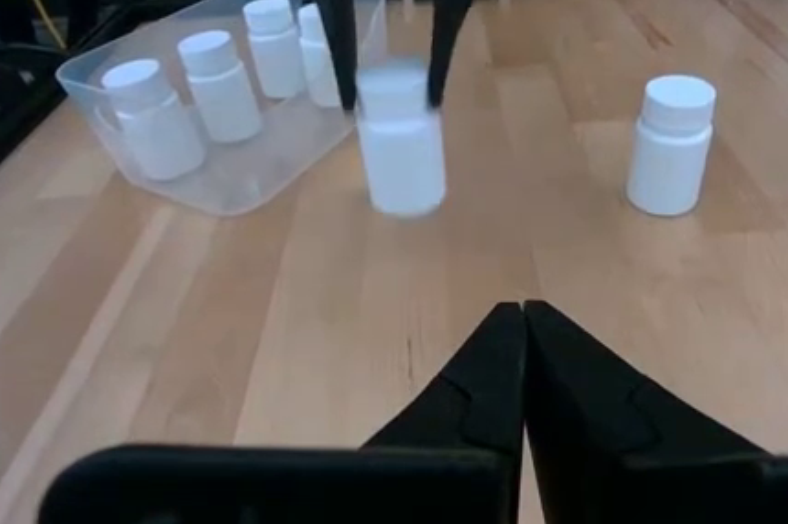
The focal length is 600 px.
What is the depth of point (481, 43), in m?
0.548
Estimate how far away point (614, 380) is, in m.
0.073
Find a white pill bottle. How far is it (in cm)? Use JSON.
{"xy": [402, 149], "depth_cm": 28.5}
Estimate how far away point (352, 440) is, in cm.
24.4
